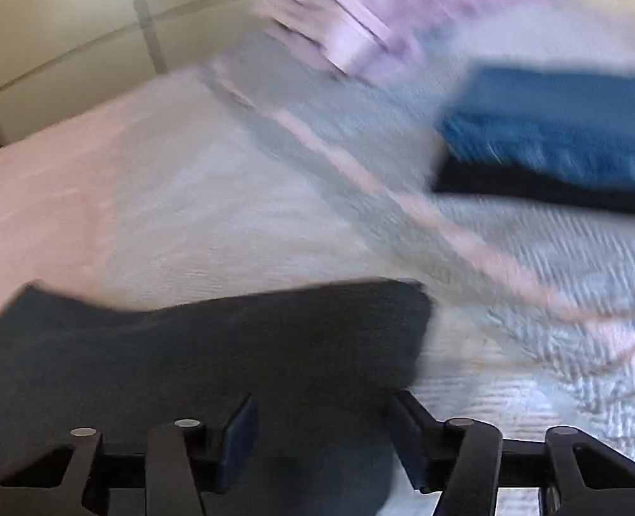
Is it the spot at column 24, row 469 or the spot at column 403, row 62 that's farther from the camera? Tell me briefly. Answer: The spot at column 403, row 62, I'd say.
Estimate how far from the lens the spot at column 260, row 107 is. Tell me briefly. Answer: About 73.7 cm.
How far off is the spot at column 147, row 47 from whoever took this picture? Answer in a sentence. Answer: I'd say 189.6 cm.
